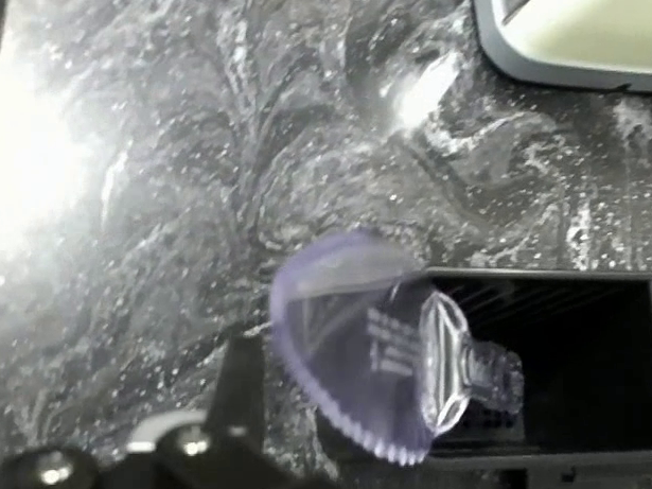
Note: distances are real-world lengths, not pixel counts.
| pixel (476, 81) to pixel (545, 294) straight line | 16.1 cm |
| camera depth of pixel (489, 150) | 39.5 cm |
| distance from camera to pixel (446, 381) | 24.1 cm |
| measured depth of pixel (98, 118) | 34.1 cm |
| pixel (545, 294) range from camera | 27.6 cm |
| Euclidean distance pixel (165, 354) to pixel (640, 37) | 26.2 cm |
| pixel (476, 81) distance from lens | 40.2 cm |
